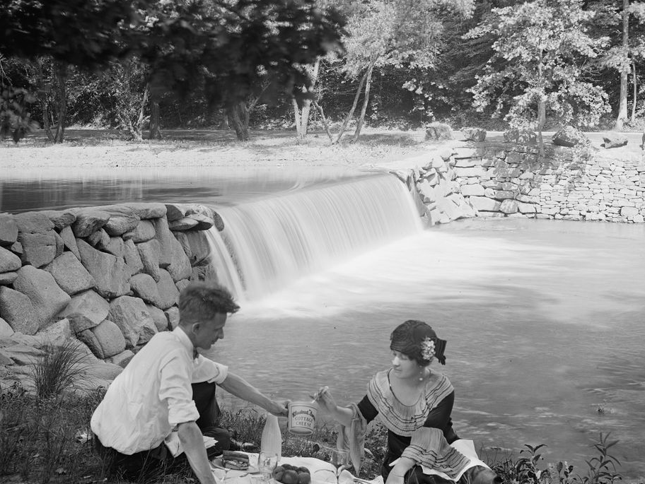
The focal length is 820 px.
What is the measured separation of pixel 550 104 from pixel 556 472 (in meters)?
15.2

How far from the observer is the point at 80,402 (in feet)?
15.4

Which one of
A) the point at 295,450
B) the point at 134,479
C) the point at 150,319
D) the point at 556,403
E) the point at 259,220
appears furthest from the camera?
the point at 259,220

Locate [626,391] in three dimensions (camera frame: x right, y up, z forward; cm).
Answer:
(248, -122, 669)

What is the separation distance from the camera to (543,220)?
17942mm

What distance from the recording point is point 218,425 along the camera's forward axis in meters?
4.10

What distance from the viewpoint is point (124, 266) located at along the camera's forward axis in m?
7.76

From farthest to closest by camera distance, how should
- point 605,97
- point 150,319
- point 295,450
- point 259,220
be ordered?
point 605,97 > point 259,220 > point 150,319 > point 295,450

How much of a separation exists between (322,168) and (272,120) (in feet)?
14.1

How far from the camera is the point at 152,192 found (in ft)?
42.6

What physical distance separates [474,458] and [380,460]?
86 cm

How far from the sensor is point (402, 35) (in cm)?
1839

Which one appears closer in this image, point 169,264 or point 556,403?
point 556,403

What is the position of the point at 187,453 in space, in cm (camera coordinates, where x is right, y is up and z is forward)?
(-53, -84, 326)

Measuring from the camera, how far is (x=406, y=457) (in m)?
3.63

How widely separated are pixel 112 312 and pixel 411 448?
444cm

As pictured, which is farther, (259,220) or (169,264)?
(259,220)

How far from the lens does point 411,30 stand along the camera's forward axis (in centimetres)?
1843

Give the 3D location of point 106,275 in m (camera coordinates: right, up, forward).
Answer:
(-1.95, -0.31, 7.47)

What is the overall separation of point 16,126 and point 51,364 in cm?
216

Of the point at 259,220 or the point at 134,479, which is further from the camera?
the point at 259,220

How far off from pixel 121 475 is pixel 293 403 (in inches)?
31.0

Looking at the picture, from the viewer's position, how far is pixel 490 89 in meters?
20.8
